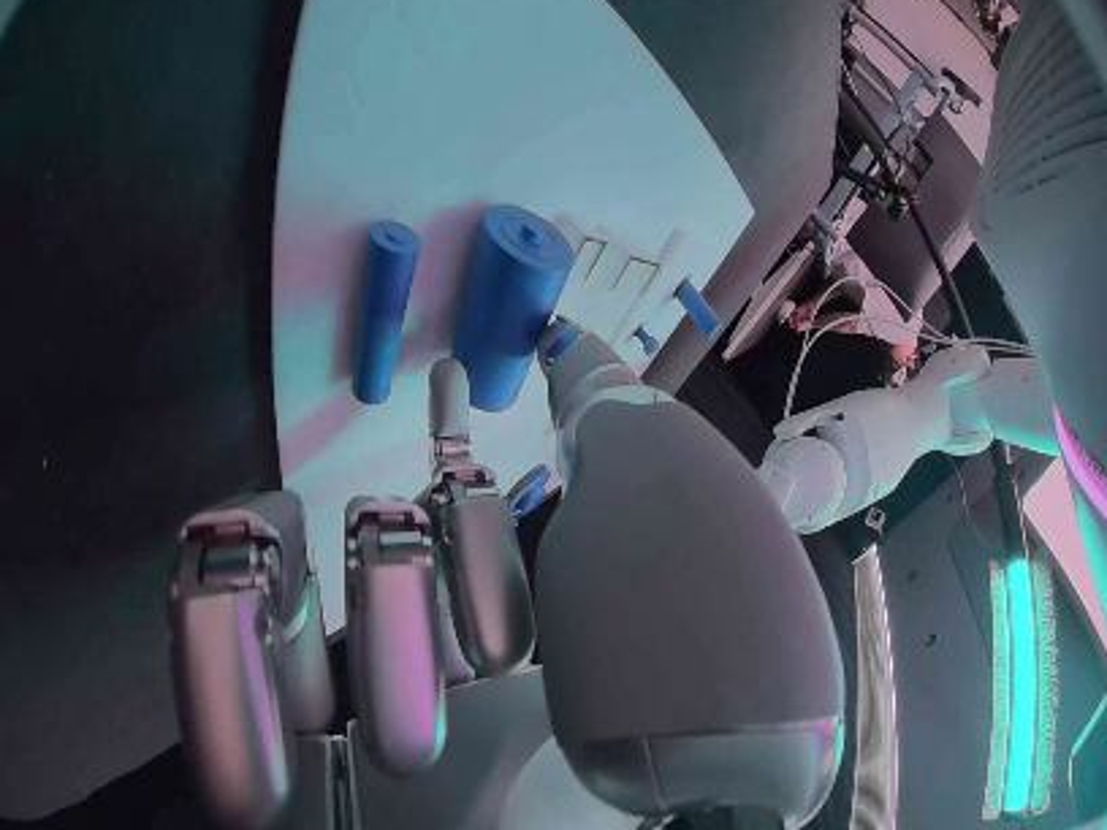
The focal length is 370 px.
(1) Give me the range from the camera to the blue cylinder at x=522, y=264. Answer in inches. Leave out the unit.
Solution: 4.2
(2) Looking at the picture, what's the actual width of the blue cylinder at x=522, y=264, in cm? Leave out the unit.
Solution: 2.9
